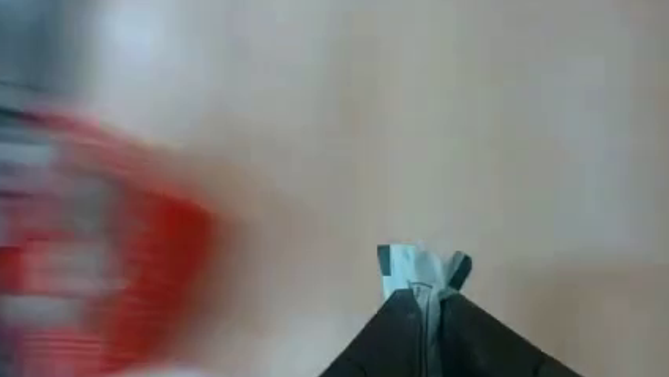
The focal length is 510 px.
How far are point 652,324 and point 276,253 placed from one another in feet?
0.480

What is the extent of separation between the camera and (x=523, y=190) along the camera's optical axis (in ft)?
0.501

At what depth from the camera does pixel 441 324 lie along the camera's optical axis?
0.091 meters

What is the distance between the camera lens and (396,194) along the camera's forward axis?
185mm

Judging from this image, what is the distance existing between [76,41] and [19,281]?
247 millimetres

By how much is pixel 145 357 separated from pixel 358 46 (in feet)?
0.610

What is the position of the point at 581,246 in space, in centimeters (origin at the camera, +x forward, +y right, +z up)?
(13.7, 6.9, -1.6)

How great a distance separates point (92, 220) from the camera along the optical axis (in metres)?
0.255

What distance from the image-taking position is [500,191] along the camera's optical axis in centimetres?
15.8

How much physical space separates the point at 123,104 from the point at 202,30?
0.089 meters

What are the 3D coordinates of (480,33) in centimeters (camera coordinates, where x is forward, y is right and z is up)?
(17.7, 5.1, 5.3)

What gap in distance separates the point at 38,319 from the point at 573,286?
24.0cm

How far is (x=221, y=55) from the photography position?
0.289 m

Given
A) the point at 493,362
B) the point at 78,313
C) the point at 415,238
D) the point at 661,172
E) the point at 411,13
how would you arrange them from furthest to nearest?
the point at 78,313 → the point at 411,13 → the point at 415,238 → the point at 661,172 → the point at 493,362

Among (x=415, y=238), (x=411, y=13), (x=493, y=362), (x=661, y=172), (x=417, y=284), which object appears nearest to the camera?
(x=493, y=362)

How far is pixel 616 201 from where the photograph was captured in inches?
5.25

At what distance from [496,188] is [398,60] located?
6.9 cm

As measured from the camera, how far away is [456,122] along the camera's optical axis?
17.5cm

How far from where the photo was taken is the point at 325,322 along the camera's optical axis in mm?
195

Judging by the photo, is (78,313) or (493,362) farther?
(78,313)

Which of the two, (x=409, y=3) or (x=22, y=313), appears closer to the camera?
(x=409, y=3)

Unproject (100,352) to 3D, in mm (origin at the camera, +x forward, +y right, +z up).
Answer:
(245, -109, -77)

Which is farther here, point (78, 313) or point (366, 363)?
point (78, 313)
